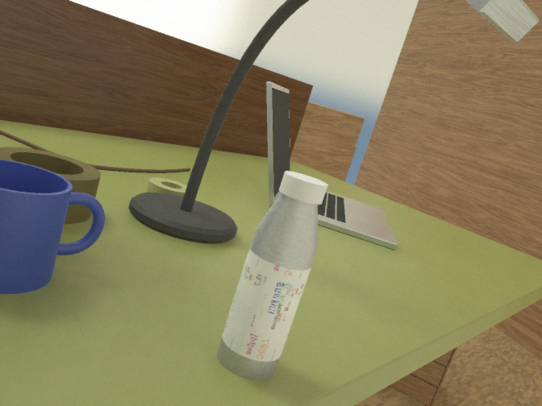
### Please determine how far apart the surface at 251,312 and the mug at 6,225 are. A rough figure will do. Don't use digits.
Eighteen centimetres.

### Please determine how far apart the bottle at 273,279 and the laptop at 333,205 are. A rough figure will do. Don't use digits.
Seventy-two centimetres.

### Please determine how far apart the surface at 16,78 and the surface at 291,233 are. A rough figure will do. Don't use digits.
Eighty-two centimetres.

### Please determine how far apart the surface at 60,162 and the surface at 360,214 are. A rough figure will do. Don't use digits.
Sixty-two centimetres.

